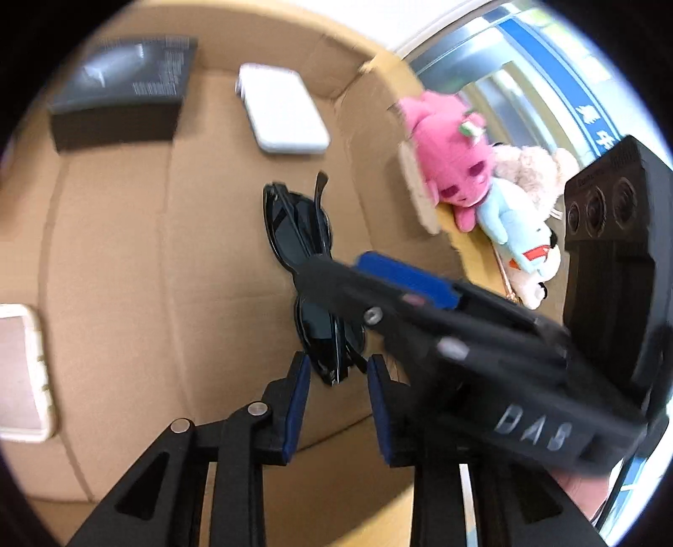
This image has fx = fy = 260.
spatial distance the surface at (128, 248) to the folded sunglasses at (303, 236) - 114 millimetres
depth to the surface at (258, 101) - 155 millimetres
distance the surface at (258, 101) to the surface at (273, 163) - 56 millimetres
